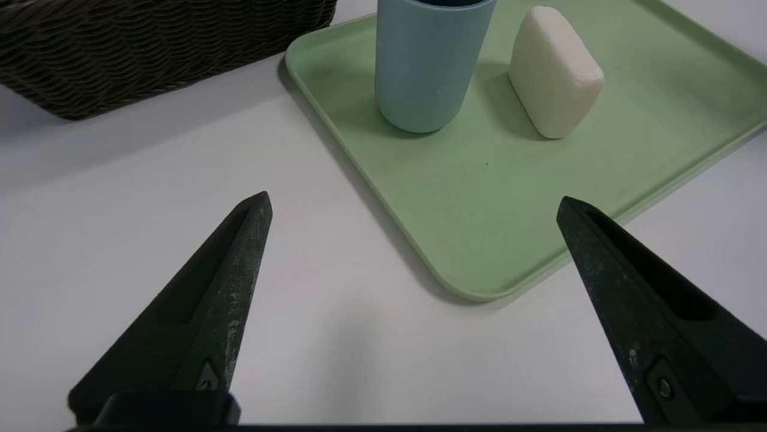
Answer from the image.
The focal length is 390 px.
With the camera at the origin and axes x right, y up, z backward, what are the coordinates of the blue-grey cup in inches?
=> (1.1, 4.1, -8.3)
